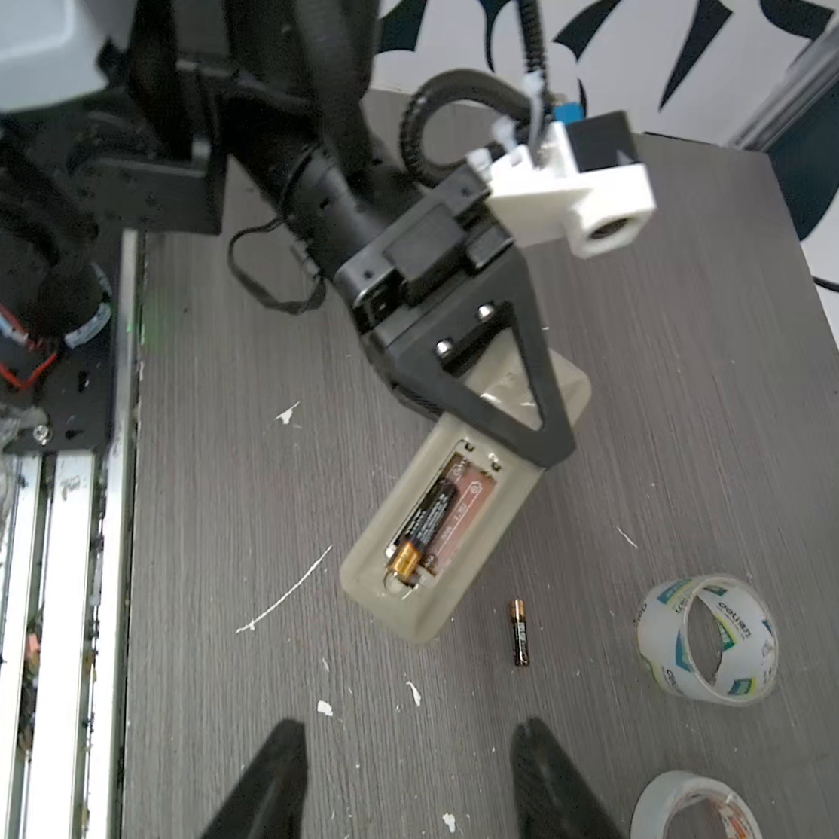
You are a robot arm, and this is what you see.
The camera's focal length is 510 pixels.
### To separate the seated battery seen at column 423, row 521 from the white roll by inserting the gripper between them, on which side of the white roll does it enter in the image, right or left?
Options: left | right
left

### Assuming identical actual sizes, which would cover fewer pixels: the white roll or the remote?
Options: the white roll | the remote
the white roll

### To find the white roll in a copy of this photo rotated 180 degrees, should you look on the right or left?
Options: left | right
left

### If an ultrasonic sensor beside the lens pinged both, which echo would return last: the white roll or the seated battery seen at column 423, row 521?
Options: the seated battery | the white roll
the white roll

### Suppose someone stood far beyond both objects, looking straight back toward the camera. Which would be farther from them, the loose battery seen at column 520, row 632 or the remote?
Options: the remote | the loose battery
the remote

